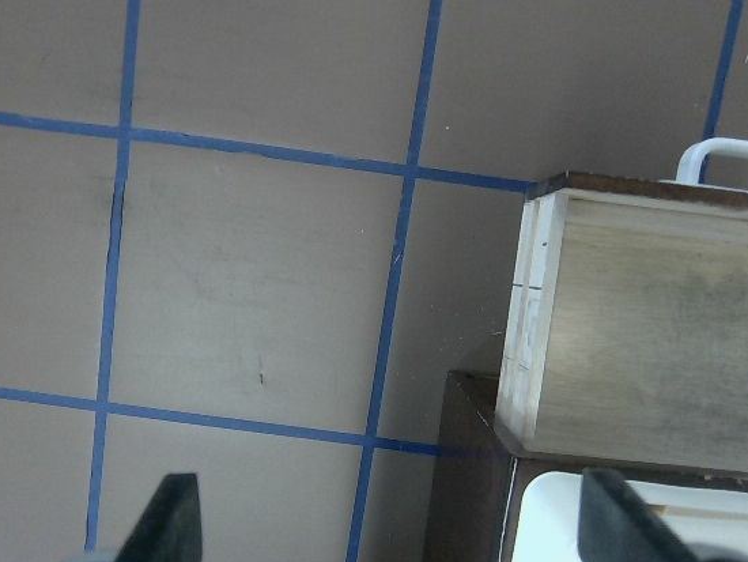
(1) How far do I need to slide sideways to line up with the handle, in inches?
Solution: 8.5 in right
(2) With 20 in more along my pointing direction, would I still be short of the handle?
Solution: nope
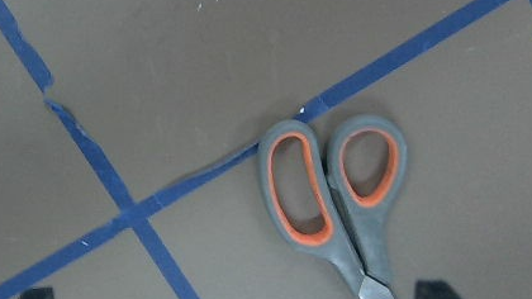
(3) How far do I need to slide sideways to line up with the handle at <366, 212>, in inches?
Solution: 3.2 in right
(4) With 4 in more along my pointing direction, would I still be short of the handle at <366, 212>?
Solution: yep
